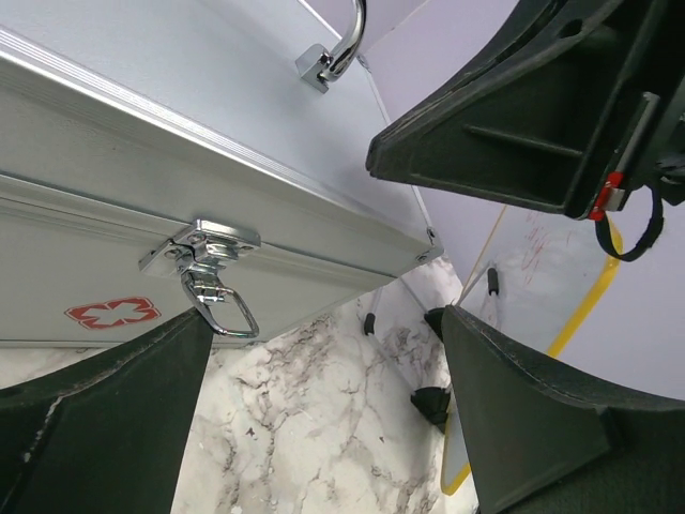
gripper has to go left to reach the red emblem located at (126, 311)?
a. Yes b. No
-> a
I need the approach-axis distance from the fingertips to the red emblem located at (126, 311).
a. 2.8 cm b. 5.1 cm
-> a
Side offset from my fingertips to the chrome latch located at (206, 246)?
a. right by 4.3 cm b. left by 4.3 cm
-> b
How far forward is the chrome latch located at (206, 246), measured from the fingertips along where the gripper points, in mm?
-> 19 mm
